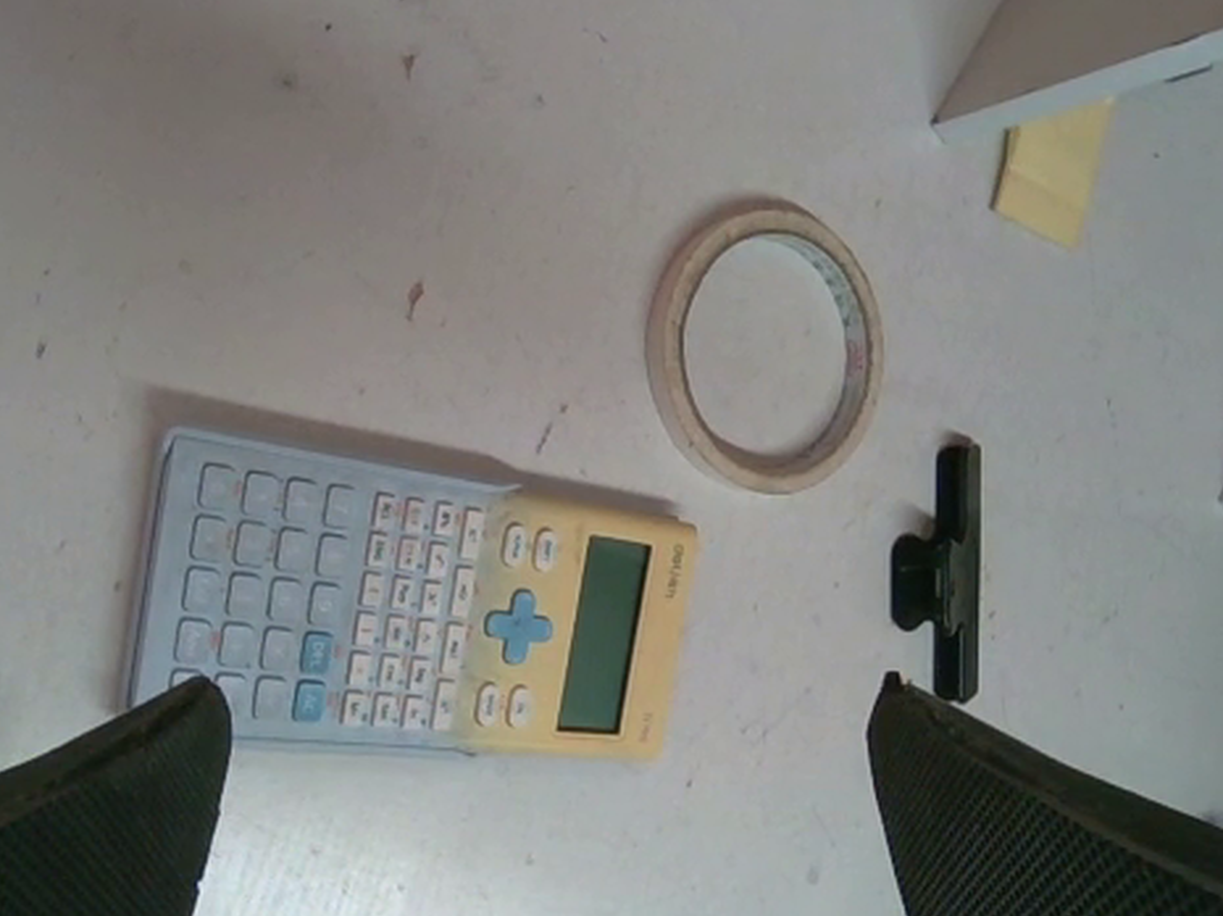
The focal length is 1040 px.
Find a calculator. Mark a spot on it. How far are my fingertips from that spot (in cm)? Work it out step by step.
Where the fingertips would meet: pixel (545, 702), depth ≈ 14.9 cm
Calculator: pixel (366, 606), depth ≈ 27.8 cm
Ahead = object depth - fingertip depth = 27.8 - 14.9 = 12.9 cm
Right of the fingertips ≈ -5.0 cm
Down from the fingertips ≈ -1.0 cm
Straight-line distance = √(ahead² + right² + down²) = √(12.9² + (-5.0)² + (-1.0)²) = 13.9 cm
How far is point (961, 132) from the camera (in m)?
0.368
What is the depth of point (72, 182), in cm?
24.6
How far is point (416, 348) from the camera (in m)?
0.292
